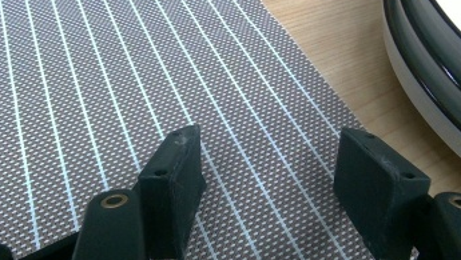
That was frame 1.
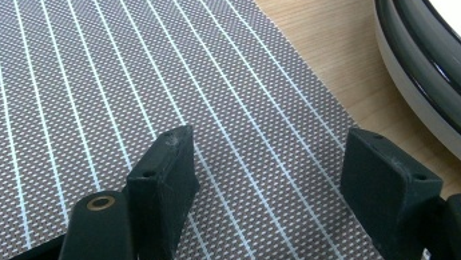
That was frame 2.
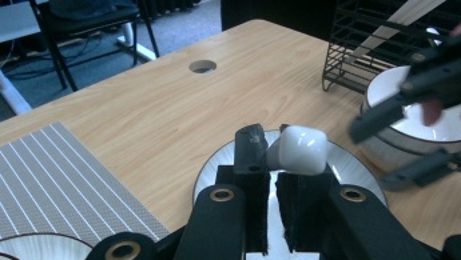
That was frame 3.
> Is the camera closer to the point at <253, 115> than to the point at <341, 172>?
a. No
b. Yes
a
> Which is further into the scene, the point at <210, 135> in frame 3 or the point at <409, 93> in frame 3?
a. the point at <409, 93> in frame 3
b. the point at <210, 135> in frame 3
b
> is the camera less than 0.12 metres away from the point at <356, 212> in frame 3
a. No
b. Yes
b
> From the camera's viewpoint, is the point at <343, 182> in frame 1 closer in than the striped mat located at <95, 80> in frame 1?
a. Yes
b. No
a
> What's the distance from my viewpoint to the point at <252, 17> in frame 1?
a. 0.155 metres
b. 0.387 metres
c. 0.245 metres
a
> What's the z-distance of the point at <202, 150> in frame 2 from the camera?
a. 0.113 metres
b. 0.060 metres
a
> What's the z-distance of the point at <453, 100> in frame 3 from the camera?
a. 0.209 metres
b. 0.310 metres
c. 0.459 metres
a
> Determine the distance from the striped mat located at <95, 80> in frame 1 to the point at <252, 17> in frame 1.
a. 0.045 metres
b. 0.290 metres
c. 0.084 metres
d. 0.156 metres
c
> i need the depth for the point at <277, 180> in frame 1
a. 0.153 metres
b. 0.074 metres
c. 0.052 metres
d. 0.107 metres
d
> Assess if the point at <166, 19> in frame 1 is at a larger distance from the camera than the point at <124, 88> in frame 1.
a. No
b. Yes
b
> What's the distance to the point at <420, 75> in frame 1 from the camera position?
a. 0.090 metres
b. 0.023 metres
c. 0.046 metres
a
